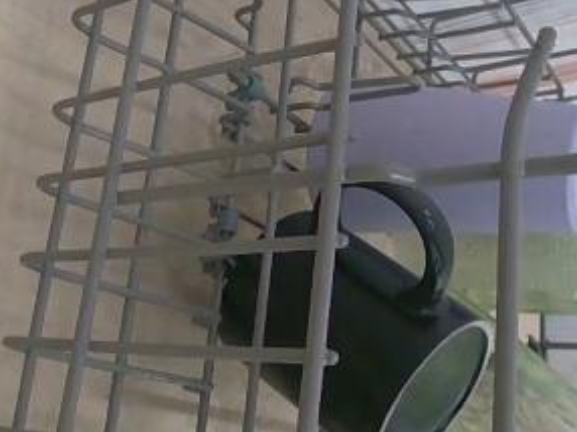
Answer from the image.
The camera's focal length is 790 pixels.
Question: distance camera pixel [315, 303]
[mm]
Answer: 194 millimeters

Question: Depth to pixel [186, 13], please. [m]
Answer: 0.363 meters

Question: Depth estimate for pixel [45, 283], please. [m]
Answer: 0.277 meters

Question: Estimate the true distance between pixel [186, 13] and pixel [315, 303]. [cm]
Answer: 21.2 centimeters

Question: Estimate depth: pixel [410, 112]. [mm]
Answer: 404 millimeters

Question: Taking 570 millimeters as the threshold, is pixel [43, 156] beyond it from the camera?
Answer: No

